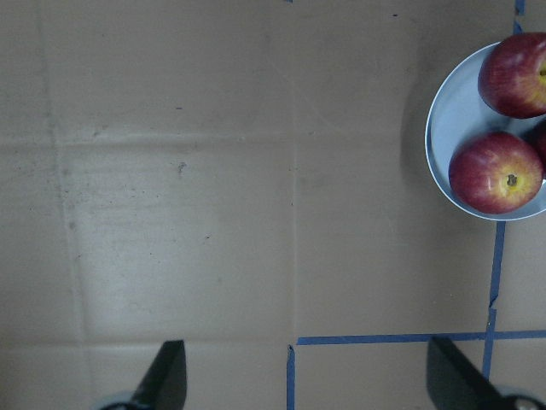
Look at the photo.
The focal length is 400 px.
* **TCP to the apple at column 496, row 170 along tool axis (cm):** 21.4
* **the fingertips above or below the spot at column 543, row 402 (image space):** above
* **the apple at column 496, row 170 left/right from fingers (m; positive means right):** 0.190
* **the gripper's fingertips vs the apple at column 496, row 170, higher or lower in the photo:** lower
